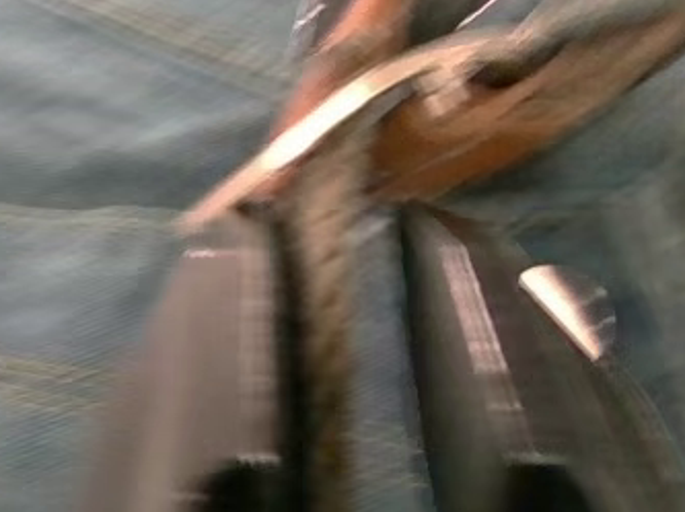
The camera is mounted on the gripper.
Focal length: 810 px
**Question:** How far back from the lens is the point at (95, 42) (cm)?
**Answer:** 21.5 cm

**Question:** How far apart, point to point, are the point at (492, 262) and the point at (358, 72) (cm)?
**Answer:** 2.6 cm

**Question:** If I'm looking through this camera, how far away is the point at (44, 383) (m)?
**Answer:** 0.157 m

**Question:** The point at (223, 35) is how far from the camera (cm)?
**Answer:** 21.6 cm

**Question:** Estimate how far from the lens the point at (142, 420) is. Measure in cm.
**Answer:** 6.5 cm

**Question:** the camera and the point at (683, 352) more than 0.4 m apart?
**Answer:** no

